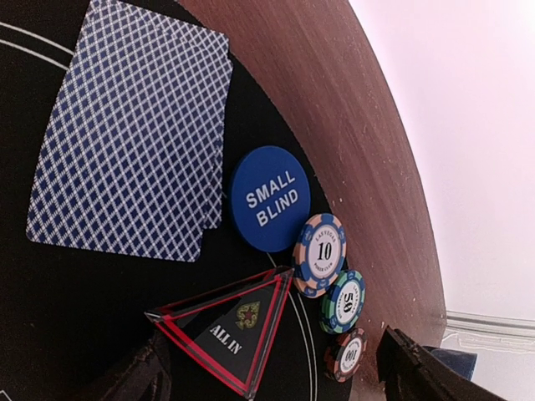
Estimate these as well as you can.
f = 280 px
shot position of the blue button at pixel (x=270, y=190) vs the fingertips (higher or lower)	higher
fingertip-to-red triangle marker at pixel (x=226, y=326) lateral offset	2 cm left
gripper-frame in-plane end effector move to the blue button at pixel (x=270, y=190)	0 cm left / 4 cm up
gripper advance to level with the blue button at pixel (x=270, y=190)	5 cm
